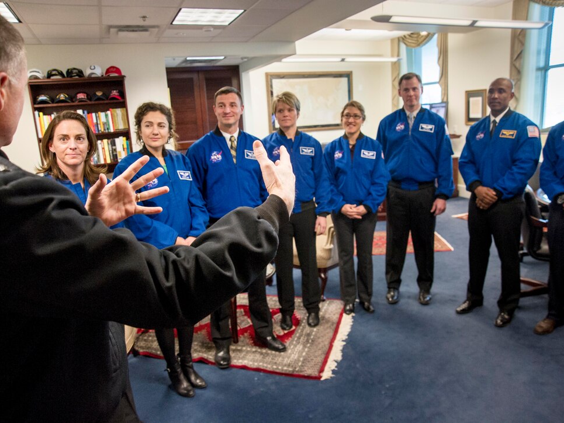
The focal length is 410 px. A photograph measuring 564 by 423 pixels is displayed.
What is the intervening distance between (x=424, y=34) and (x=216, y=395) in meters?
8.03

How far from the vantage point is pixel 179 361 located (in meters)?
2.53

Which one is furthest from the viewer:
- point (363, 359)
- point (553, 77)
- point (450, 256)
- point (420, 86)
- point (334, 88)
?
point (334, 88)

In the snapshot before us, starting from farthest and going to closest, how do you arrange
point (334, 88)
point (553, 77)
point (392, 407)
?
point (334, 88) > point (553, 77) > point (392, 407)

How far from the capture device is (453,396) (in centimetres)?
226

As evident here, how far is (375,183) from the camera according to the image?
330cm

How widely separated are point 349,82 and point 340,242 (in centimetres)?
739

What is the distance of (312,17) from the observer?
4916 mm

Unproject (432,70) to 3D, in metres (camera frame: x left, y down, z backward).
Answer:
(-3.16, -2.95, -8.67)

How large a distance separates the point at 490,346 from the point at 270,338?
1468mm

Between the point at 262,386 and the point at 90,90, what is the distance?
15.5 ft

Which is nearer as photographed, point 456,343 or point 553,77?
point 456,343

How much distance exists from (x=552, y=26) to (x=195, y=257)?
7424mm

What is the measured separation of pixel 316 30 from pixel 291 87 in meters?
3.75

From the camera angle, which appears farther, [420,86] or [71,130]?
[420,86]

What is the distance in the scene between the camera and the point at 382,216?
5949 millimetres

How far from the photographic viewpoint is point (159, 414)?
2.25m

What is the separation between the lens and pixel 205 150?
273cm

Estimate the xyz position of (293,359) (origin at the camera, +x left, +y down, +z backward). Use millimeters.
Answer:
(-77, 980, -2729)

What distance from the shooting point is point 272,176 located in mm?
881

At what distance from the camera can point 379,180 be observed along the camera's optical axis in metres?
3.29

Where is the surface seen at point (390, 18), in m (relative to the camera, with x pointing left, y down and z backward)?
(-1.31, -2.33, -4.99)

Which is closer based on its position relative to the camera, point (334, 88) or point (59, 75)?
point (59, 75)
